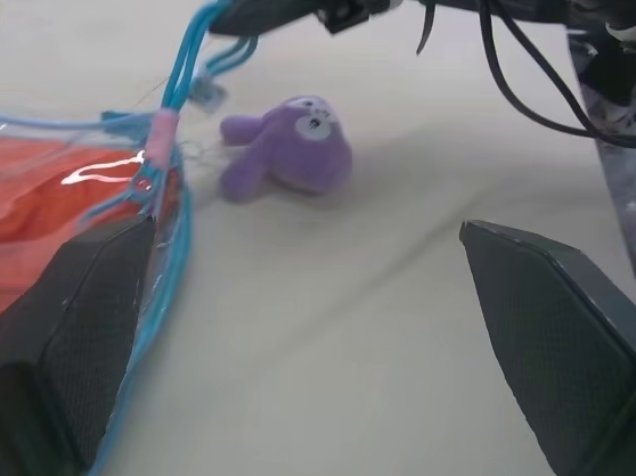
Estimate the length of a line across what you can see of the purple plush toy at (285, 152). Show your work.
True size ≈ 6.2 cm
Opposite edges: (281, 105), (288, 186)
Size in the image = sqrt((288 - 281)^2 + (186 - 105)^2) = 81 px
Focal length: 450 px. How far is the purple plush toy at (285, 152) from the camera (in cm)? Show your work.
Distance from the camera = focal length * true size / size in the image = 450 * 6.2 / 81 = 34.4 cm
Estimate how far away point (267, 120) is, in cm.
34.3
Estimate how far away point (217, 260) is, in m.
0.275
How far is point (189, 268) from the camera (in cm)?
26.7
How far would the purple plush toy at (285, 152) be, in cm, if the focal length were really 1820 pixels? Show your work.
Distance from the camera = focal length * true size / size in the image = 1820 * 6.2 / 81 = 139.3 cm
